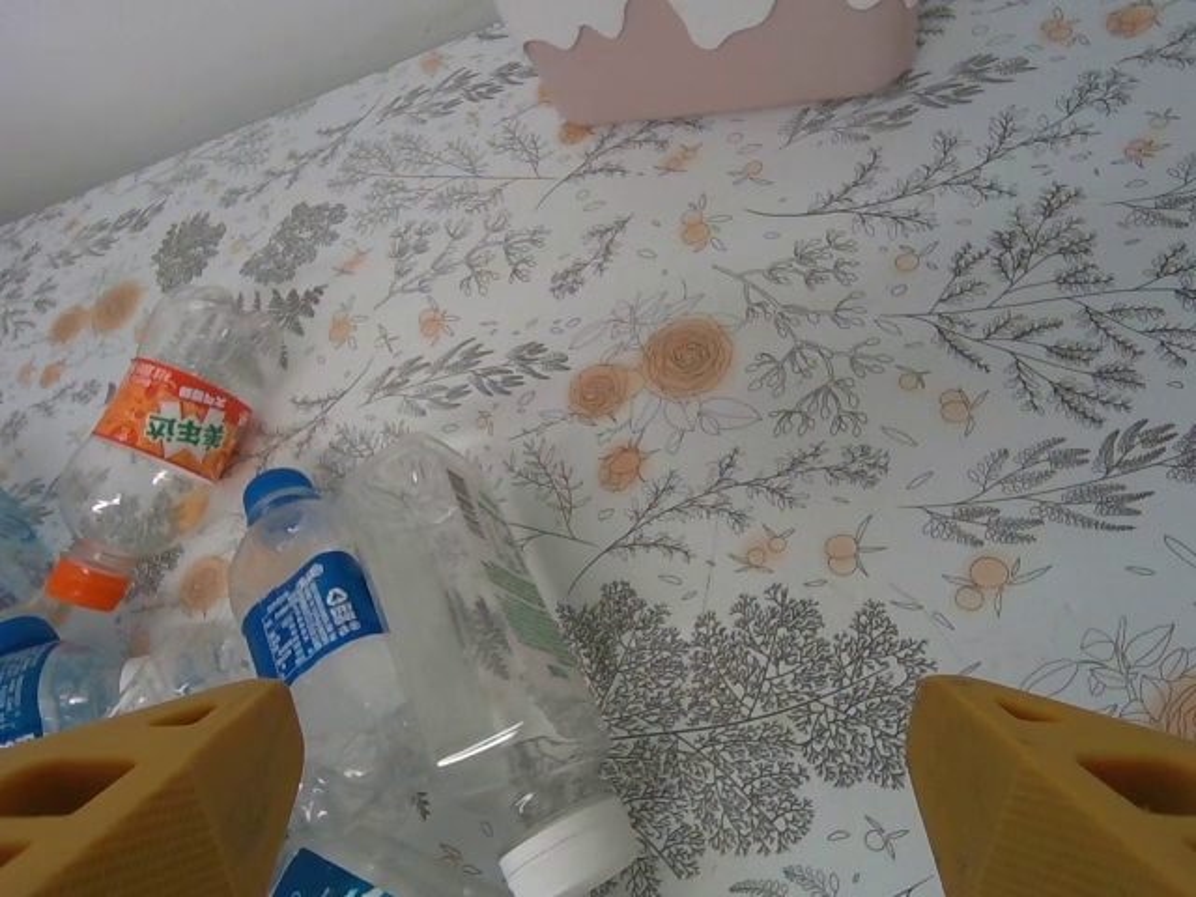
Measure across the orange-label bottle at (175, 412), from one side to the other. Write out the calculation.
Physical size: about 3.9 cm
Edges: (158, 456), (190, 376)
Size in the image = sqrt((190 - 158)^2 + (456 - 376)^2) = 86 px
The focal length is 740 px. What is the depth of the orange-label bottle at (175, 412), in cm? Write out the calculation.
Distance = focal length * physical size / size in the image = 740 * 3.9 / 86 = 33.6 cm
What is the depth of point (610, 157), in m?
0.378
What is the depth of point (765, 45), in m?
0.317
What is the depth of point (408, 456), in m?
0.271
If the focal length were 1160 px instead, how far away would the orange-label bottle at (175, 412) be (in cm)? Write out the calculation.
Distance = focal length * physical size / size in the image = 1160 * 3.9 / 86 = 52.6 cm
